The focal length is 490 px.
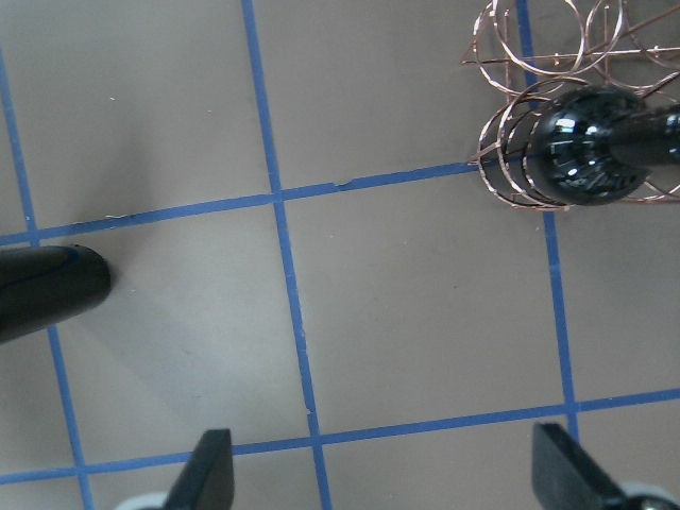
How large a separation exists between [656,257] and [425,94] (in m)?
0.261

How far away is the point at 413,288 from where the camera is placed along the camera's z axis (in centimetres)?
46.4

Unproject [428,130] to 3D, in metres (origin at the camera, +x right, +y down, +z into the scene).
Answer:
(0.076, -0.112, 0.450)

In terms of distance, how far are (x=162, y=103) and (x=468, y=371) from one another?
0.383 metres

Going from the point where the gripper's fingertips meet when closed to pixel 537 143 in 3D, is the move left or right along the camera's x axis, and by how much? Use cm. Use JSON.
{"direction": "right", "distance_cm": 10.5}

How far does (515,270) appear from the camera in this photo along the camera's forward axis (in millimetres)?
458

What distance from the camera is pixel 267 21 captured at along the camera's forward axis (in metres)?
0.448

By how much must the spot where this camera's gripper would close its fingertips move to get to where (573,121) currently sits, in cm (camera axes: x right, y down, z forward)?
(12.1, -13.5, 12.4)

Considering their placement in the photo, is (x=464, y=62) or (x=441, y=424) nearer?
(x=464, y=62)

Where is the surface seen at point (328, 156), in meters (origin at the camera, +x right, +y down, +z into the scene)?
(-0.016, -0.088, 0.456)

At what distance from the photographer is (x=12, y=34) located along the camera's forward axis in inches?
18.03

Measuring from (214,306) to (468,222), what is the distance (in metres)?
0.254

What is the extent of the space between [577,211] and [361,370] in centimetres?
24.9

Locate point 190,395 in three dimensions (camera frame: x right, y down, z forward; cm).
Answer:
(-15.3, 14.1, 48.2)

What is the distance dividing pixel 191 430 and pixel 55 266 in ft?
0.672

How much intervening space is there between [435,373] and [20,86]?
0.479 m

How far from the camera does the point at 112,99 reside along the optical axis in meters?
0.460

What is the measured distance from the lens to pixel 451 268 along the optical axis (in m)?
0.461

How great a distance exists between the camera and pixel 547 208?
1.444 ft

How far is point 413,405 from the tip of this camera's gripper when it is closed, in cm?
33.1

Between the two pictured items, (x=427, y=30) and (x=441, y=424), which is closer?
(x=427, y=30)

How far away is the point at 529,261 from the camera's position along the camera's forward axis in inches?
18.00

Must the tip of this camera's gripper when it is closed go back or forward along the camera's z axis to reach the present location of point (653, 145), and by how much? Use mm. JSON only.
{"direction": "forward", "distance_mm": 52}

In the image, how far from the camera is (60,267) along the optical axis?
0.403m
